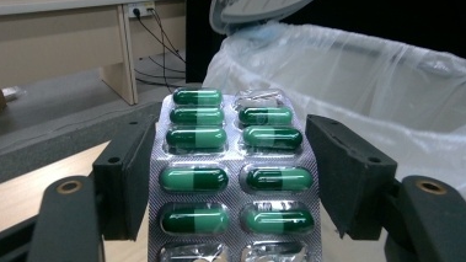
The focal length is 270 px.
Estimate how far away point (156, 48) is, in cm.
169.1
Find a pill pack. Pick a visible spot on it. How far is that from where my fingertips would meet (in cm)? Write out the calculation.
Where the fingertips would meet: at (233, 129), depth ≈ 11.2 cm
Pill pack: at (235, 201), depth ≈ 8.4 cm
Ahead = object depth - fingertip depth = 8.4 - 11.2 = -2.8 cm
Right of the fingertips ≈ -0.2 cm
Down from the fingertips ≈ 2.1 cm
Total distance = sqrt(ahead^2 + right^2 + down^2) = sqrt((-2.8)^2 + (-0.2)^2 + 2.1^2) = 3.5 cm
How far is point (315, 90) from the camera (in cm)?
33.7
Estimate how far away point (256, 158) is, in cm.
8.9
